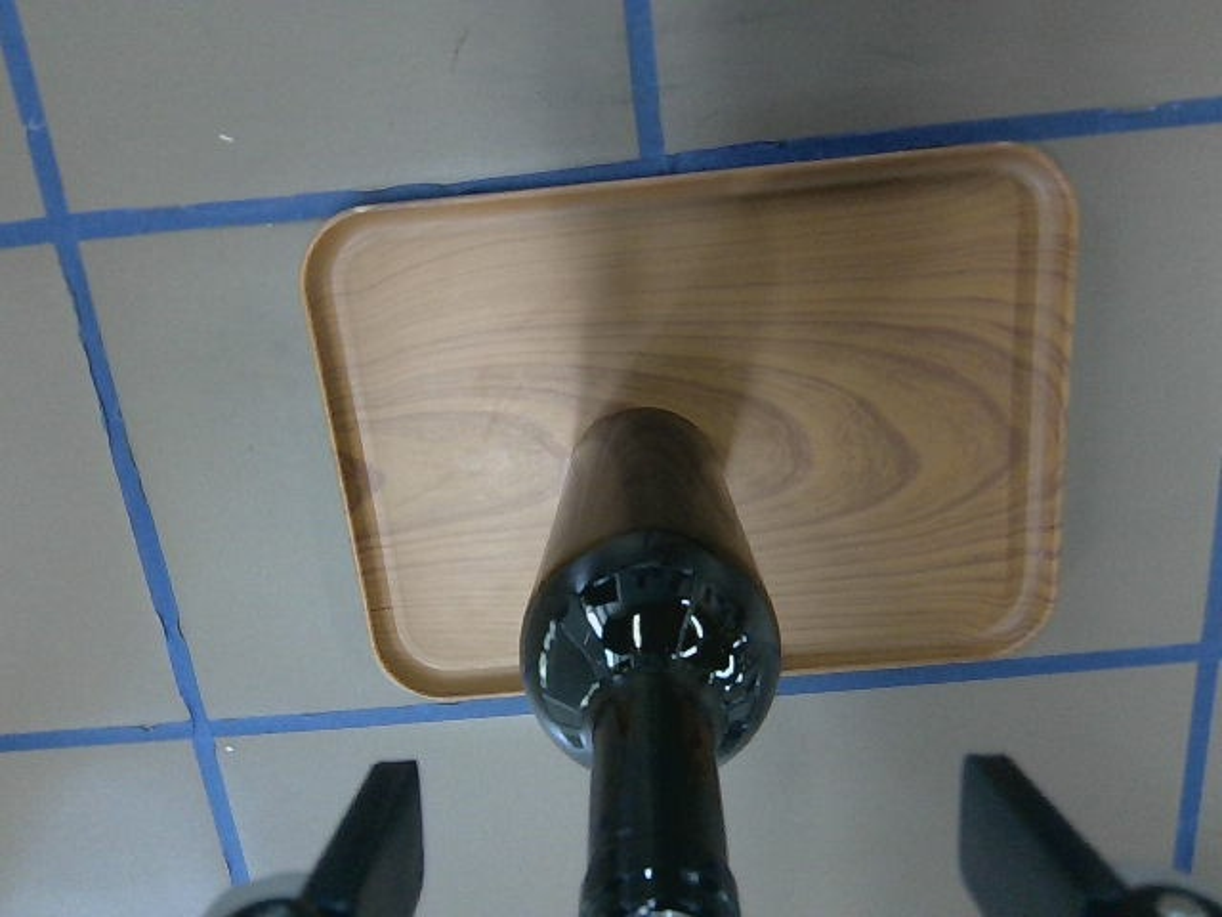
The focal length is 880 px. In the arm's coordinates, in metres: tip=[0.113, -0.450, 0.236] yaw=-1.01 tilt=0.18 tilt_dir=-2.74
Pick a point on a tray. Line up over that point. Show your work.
Tray: pixel (854, 319)
Where the gripper would land: (672, 621)
Error right in the picture ≈ 0.081 m
Error up in the picture ≈ 0.052 m
Picture right, in the arm's axes = (cos(yaw), sin(yaw)) = (cos(-1.01), sin(-1.01)) = (0.532, -0.847)
Picture up, in the arm's axes = (-sin(yaw), cos(yaw)) = (0.847, 0.532)
Move = error right · picture right + error up · picture up = 0.081 · (0.532, -0.847) + 0.052 · (0.847, 0.532) = (0.087, -0.041) m
Goal = tip + move = (0.113, -0.450) + (0.087, -0.041) = (0.200, -0.491) m
Length of the move = √(0.087² + (-0.041)²) = 0.096 m
Already lined up (within 0.02 m)? 0.096 ≥ 0.02, so no
